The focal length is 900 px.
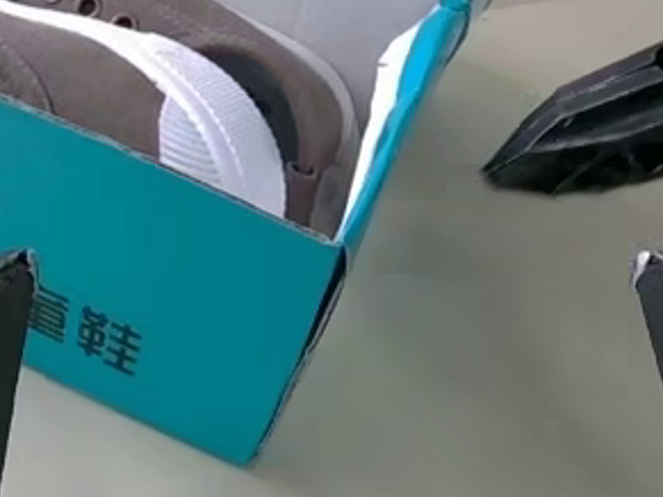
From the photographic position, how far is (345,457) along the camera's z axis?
230mm

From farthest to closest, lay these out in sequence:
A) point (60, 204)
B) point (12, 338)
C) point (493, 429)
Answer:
point (493, 429), point (60, 204), point (12, 338)

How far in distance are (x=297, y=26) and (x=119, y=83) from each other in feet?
0.288

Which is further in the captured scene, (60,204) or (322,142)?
(322,142)

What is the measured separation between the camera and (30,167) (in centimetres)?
18.1

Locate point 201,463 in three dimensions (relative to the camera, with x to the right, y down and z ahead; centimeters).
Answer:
(-3.1, 5.2, 21.5)

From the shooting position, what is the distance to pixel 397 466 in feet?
0.764

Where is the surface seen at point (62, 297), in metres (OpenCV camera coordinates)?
(-0.062, 0.011, 0.202)

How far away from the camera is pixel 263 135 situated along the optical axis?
0.229m

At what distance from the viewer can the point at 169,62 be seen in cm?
22.4

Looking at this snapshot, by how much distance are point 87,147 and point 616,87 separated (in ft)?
0.464

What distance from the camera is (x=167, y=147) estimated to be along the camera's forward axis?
21.7 cm

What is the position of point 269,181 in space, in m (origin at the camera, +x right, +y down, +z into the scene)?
(-0.016, -0.017, 0.224)

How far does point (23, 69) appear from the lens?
0.708ft

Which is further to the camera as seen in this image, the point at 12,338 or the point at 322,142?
the point at 322,142

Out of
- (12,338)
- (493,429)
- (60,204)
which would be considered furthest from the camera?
(493,429)

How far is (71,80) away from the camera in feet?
0.717

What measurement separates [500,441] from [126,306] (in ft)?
0.362

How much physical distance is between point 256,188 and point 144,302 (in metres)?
0.042

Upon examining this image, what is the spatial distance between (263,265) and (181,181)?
24 mm

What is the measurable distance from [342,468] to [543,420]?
62 mm

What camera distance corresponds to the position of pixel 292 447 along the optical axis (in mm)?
227
